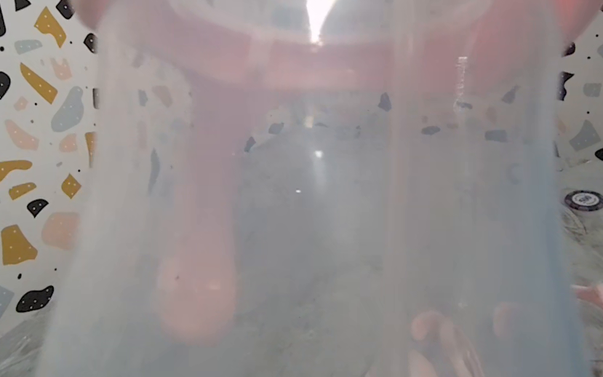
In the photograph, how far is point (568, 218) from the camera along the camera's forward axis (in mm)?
567

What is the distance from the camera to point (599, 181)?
2.013 ft

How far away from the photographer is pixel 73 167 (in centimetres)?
65.8

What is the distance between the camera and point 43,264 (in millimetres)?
647

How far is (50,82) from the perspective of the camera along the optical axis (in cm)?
61.5

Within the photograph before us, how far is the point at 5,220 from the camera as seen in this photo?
59.9 centimetres

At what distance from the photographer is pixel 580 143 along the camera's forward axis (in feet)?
2.37

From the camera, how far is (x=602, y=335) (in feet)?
1.41

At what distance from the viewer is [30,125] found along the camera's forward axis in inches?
23.75
